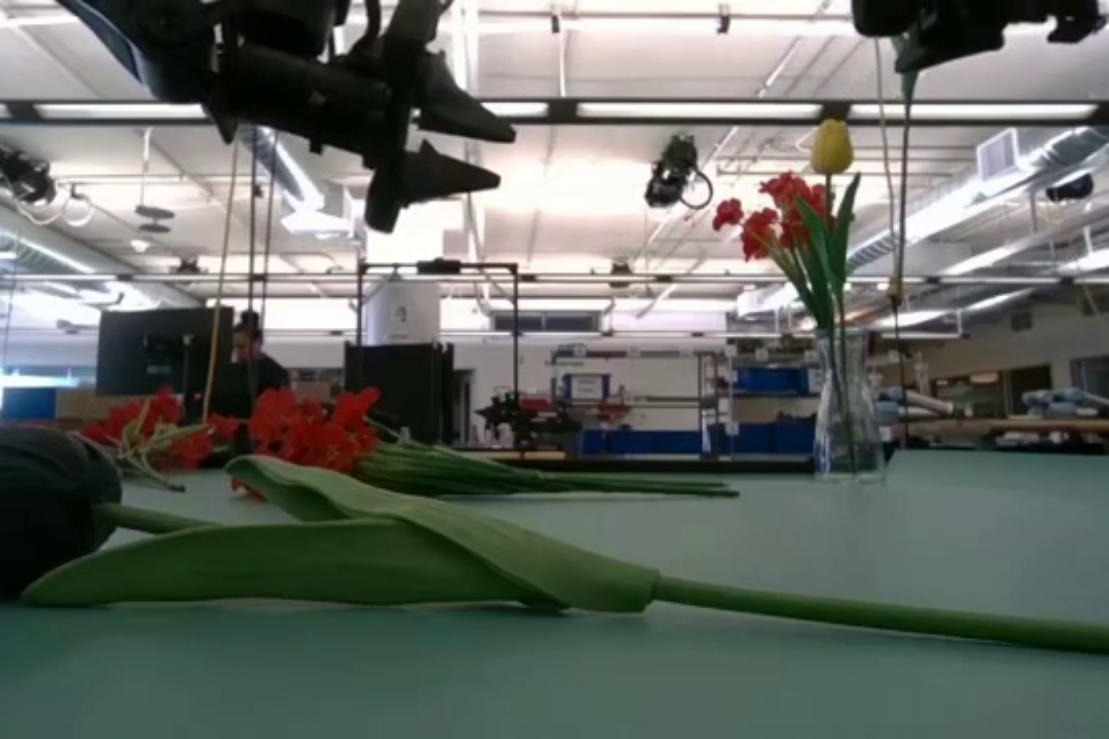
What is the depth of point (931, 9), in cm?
52.0
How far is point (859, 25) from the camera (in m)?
0.514
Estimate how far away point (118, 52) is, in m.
0.476
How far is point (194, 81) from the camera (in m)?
0.480
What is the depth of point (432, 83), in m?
0.455
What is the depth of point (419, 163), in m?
0.538
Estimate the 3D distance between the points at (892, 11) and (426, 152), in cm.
36.6
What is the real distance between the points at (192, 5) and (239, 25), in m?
0.037
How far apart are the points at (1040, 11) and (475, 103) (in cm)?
44.4
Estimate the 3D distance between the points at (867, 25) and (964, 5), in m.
0.067
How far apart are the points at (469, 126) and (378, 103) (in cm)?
6.7
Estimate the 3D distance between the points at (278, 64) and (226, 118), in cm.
5.3
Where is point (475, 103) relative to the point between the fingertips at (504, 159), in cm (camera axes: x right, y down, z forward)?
-2.2, -3.0, -3.2
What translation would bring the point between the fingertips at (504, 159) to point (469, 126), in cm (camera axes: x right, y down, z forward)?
-2.6, -1.0, -4.3
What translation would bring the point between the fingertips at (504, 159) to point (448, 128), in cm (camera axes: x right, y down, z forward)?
-4.1, -0.8, -4.4
